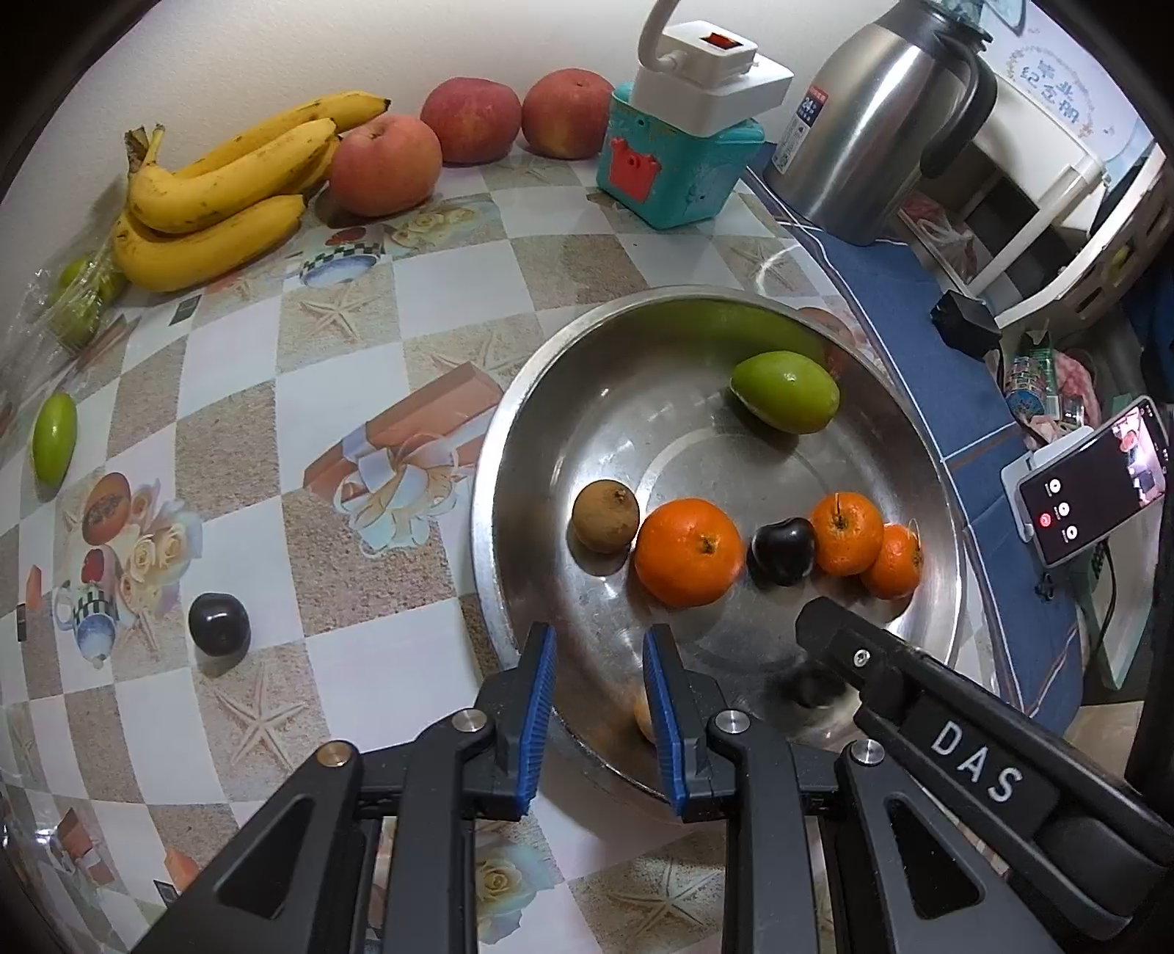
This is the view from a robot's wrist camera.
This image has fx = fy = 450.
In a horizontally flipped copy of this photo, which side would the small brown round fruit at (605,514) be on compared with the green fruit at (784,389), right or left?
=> right
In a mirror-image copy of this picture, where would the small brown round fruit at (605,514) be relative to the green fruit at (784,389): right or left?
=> right
